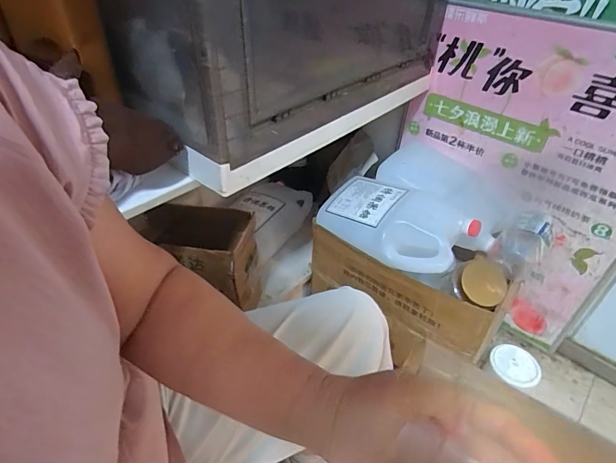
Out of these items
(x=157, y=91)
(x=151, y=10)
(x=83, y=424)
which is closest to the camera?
(x=83, y=424)

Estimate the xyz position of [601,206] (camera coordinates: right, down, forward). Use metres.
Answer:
(0.635, -0.054, 0.836)

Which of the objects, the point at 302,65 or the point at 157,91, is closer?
the point at 157,91

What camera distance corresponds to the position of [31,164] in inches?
8.00

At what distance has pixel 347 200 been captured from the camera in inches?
35.64

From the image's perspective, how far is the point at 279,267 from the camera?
109.4 cm

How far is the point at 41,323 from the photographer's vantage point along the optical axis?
0.663 ft

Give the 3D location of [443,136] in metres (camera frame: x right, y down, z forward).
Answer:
(0.355, -0.248, 1.012)

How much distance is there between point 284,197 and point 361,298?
0.661 meters

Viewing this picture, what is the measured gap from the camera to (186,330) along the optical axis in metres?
0.318

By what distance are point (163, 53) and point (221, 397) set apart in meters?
0.503

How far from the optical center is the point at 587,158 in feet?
2.668

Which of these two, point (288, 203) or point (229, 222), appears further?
point (288, 203)

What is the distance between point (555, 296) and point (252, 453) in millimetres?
890

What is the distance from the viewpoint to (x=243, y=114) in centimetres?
55.9

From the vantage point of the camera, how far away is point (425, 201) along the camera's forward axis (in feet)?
2.722

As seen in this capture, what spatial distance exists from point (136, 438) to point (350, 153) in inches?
38.15

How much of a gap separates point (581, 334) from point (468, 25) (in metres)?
0.832

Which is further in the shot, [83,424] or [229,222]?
[229,222]

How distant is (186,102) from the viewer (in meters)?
0.587

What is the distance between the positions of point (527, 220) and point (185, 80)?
733 millimetres

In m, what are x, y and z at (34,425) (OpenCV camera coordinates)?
(-0.137, 0.097, 0.193)

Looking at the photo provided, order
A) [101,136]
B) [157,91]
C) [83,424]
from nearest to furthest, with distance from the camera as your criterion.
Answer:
[83,424], [101,136], [157,91]
